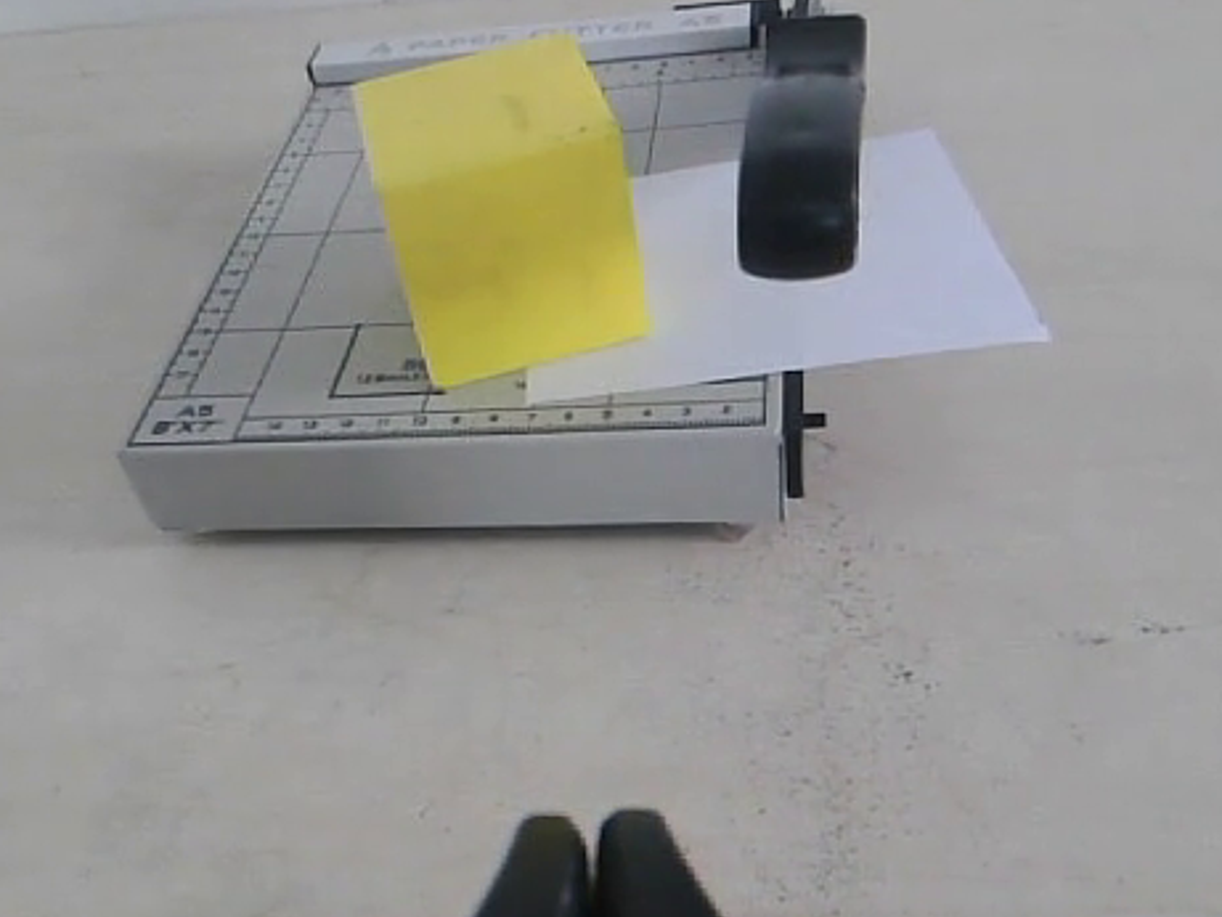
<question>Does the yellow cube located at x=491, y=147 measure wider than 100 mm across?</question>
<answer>No</answer>
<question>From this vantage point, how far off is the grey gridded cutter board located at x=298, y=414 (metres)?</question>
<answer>0.350 m</answer>
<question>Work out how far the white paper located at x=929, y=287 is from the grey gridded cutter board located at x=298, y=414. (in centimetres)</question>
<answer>17.1 cm</answer>
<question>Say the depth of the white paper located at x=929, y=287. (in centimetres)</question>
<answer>34.5 cm</answer>
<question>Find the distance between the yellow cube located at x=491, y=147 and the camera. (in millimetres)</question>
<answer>312 mm</answer>
